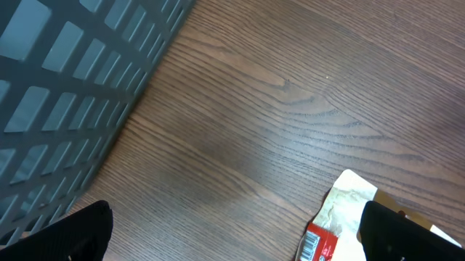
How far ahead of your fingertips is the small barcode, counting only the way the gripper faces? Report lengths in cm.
11.4 centimetres
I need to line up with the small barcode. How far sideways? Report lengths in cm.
right by 9.0 centimetres
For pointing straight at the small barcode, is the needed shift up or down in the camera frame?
down
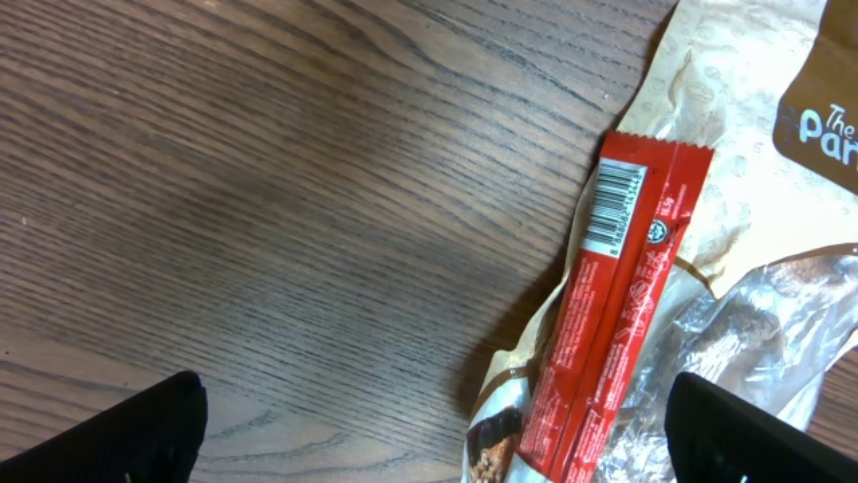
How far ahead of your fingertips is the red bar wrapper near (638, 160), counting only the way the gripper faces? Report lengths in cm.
7.4 centimetres
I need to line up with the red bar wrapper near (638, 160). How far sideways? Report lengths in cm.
right by 7.1 centimetres
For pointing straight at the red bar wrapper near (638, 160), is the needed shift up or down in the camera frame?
up
